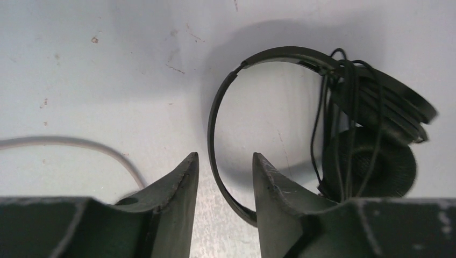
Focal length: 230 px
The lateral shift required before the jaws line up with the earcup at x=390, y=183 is 12.7 cm right.
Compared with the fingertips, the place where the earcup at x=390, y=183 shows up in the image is lower.
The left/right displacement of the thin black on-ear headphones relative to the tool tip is 11.1 cm right.
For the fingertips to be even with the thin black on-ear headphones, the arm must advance 1.4 cm.
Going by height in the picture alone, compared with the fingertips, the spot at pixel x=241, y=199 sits lower.
